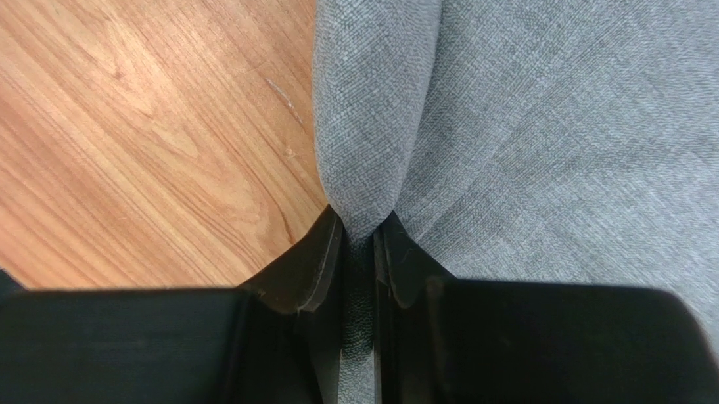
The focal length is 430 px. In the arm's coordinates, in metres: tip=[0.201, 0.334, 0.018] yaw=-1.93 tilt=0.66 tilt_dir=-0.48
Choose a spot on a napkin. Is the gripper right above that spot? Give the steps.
Napkin: pixel (574, 108)
Spot straight below the gripper: (354, 210)
Offset right in the picture ~ 0.077 m
Offset up in the picture ~ 0.035 m
Picture right, in the arm's axes = (cos(yaw), sin(yaw)) = (cos(-1.93), sin(-1.93)) = (-0.352, -0.936)
Picture up, in the arm's axes = (-sin(yaw), cos(yaw)) = (0.936, -0.352)
Move = offset right * picture right + offset up * picture up = 0.077 * (-0.352, -0.936) + 0.035 * (0.936, -0.352) = (0.006, -0.084) m
Goal = tip + move = (0.201, 0.334) + (0.006, -0.084) = (0.207, 0.250) m
Length of the move = sqrt(0.006**2 + (-0.084)**2) = 0.084 m
Lined up (within 0.02 m)? 0.084 >= 0.02, so no
